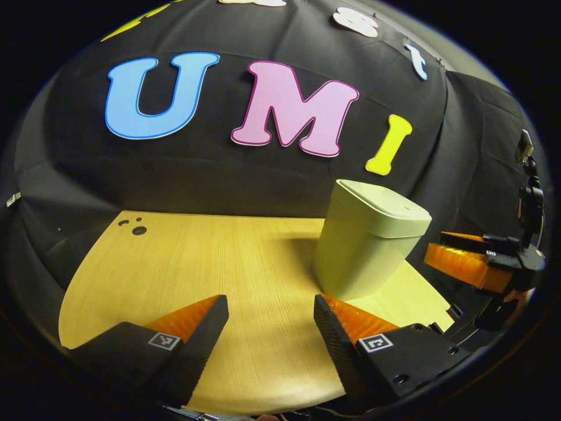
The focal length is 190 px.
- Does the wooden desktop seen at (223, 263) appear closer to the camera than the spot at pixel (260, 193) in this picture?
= yes
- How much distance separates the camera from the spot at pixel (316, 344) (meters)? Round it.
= 0.29
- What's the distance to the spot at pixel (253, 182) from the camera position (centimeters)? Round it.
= 61
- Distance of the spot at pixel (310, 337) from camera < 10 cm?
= no
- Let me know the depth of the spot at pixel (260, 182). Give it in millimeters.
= 617
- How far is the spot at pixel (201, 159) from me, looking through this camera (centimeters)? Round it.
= 51
